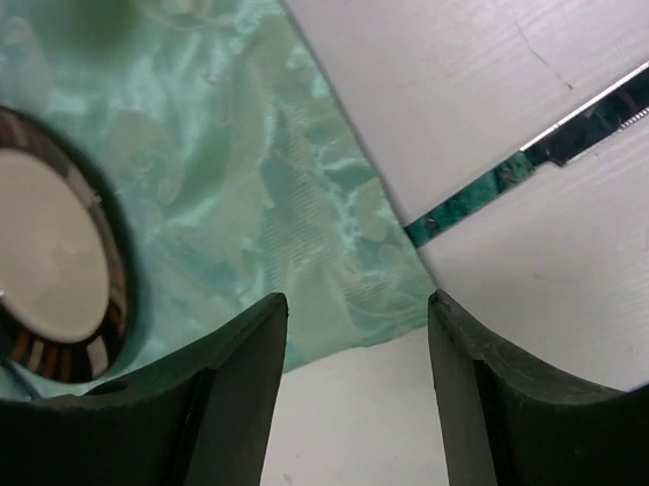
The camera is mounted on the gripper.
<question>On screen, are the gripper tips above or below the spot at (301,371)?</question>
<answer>above</answer>
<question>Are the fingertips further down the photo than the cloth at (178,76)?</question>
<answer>yes</answer>
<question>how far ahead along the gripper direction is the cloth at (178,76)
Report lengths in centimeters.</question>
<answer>16.8 cm</answer>
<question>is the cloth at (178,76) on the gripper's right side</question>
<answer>no</answer>
